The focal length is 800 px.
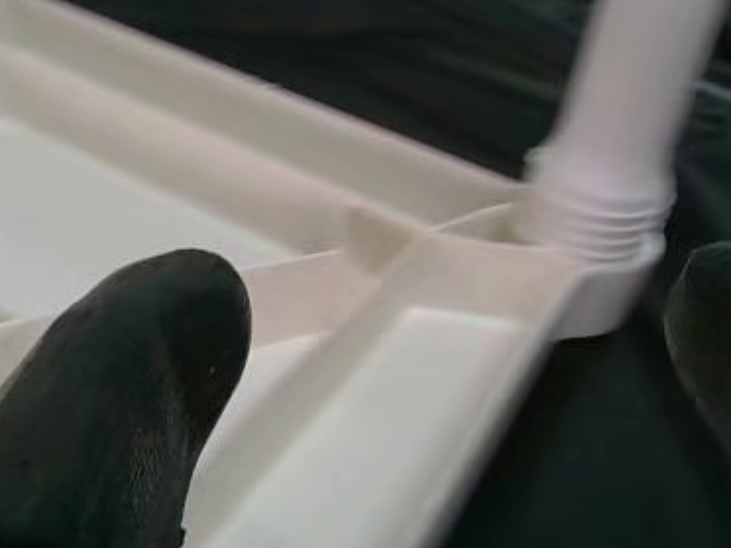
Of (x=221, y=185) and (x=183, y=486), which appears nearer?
(x=183, y=486)

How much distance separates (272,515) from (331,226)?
129mm

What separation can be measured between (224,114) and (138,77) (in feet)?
0.159

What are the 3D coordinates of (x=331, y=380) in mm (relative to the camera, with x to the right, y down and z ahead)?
(-11, 33, 247)

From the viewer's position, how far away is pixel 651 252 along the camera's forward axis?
10.98 inches

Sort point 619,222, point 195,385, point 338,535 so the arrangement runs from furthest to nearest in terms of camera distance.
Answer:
point 619,222 > point 338,535 > point 195,385

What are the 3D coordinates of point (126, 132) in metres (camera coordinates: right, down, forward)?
(-0.105, -0.062, 0.352)

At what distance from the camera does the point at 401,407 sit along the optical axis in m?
0.242

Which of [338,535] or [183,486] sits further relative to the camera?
[338,535]

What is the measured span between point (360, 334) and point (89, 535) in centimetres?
20.1

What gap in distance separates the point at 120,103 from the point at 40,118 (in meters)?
0.036

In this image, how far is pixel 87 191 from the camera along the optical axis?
332 mm

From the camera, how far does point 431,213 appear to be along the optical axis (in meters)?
0.310

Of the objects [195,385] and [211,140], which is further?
[211,140]

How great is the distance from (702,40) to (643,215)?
0.199 ft

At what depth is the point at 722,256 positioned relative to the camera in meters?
0.092

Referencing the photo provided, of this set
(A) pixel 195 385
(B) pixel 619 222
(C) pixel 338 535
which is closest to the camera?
(A) pixel 195 385

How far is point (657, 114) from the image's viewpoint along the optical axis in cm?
26.7

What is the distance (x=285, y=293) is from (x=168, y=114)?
0.116 m

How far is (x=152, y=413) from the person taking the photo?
0.242 ft

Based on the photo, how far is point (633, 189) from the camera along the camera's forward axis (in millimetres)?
274

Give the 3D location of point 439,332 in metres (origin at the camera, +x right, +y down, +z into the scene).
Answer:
(0.025, 0.020, 0.271)

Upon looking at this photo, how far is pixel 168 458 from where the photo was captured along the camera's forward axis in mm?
80
